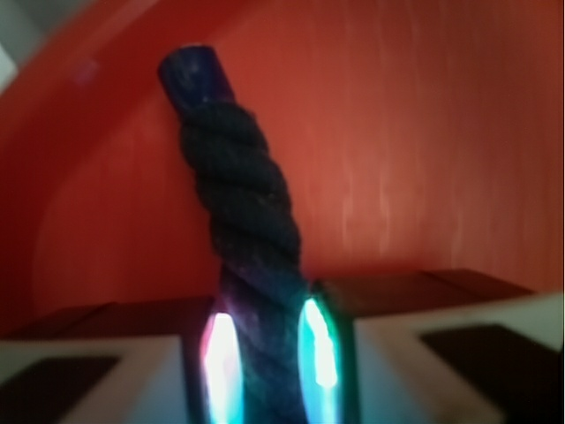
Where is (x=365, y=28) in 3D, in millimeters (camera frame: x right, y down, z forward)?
(23, -45, 67)

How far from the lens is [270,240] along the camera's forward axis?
60 millimetres

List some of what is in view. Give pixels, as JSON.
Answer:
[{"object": "rope", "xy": [242, 221]}]

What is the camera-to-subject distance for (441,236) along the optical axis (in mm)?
68

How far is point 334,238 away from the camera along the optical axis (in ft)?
0.223

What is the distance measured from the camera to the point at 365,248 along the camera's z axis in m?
0.068

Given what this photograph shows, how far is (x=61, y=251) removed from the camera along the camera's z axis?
70mm

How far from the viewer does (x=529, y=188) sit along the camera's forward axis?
0.067m

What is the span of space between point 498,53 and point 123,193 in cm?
10.0

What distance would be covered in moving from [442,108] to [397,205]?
0.026 m

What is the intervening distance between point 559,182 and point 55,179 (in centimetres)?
12.7

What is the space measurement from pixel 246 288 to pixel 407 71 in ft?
0.206

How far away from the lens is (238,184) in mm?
61

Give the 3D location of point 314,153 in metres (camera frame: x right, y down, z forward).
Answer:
(0.011, -0.015, 0.068)

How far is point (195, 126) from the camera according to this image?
0.062 m
